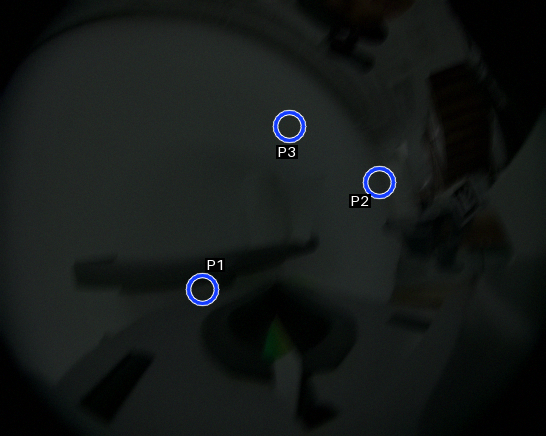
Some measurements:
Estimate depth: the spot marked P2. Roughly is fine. 128 centimetres
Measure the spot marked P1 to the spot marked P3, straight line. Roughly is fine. 48 centimetres
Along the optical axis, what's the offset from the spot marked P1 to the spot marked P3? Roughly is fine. 20 centimetres
